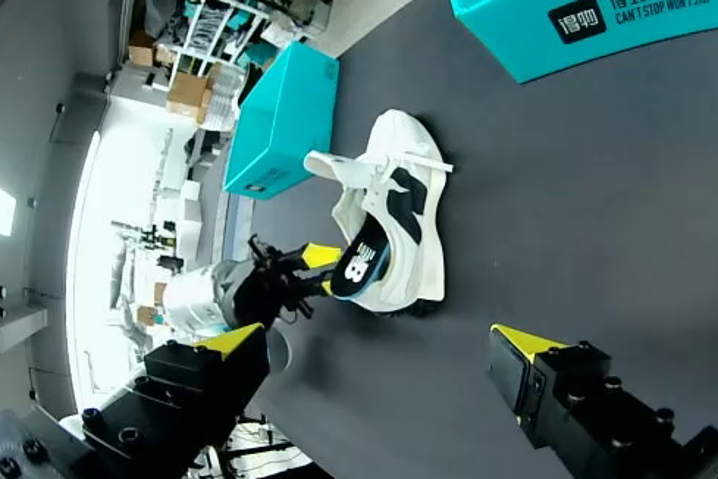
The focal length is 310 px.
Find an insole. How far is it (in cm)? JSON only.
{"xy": [363, 263], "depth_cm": 33.5}
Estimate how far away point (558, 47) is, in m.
0.258
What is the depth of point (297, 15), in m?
2.675
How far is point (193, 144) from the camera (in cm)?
376.7
